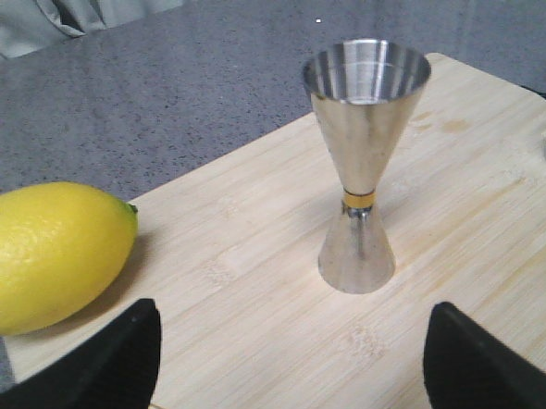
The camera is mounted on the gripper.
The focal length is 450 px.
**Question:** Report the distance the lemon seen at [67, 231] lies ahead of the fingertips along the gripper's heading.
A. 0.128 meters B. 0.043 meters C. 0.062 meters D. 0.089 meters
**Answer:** D.

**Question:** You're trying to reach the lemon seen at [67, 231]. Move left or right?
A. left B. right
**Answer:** A.

